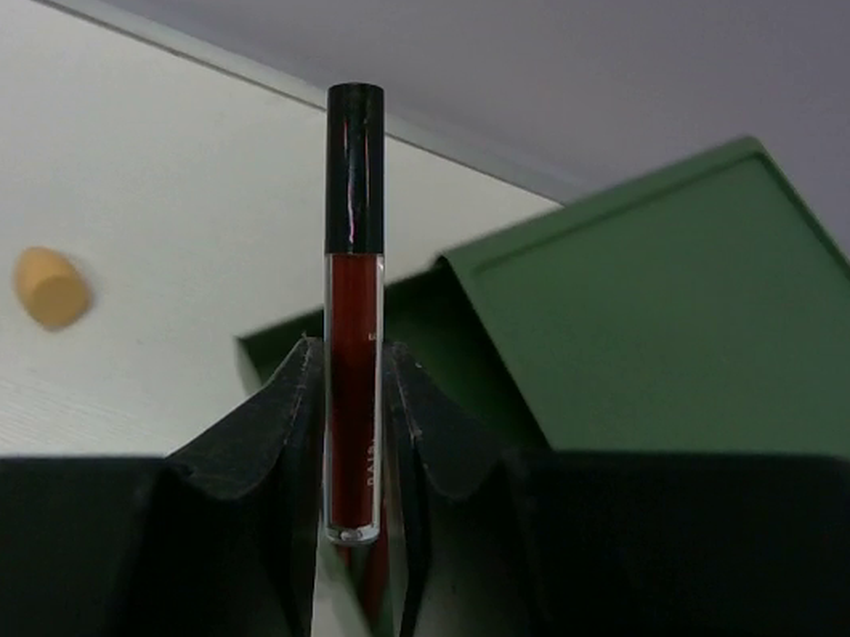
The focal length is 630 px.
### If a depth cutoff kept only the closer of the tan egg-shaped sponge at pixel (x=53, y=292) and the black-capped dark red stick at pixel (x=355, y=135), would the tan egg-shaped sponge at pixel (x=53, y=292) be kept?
no

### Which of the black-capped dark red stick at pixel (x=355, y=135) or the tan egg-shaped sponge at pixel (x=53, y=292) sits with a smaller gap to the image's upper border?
the black-capped dark red stick

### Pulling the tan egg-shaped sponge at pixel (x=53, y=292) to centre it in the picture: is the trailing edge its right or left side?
left

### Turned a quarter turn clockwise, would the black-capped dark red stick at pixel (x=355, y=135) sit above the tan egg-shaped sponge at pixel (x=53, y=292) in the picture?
no

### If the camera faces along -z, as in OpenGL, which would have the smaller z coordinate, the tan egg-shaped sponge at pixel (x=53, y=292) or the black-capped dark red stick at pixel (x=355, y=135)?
the tan egg-shaped sponge

